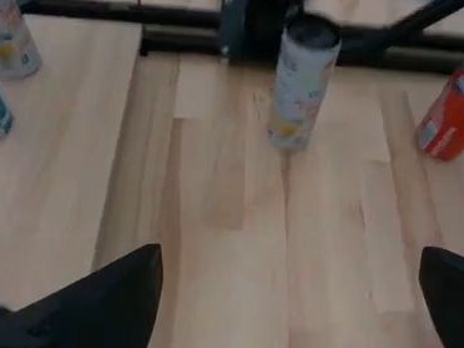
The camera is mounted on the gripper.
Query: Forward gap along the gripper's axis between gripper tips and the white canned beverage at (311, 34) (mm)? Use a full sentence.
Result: Along the tool axis, the white canned beverage at (311, 34) sits beyond the tool tip by 315 mm.
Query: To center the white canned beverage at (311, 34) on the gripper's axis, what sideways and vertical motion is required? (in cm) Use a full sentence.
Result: The gripper should go 3.1 cm to the right and 7.1 cm up.
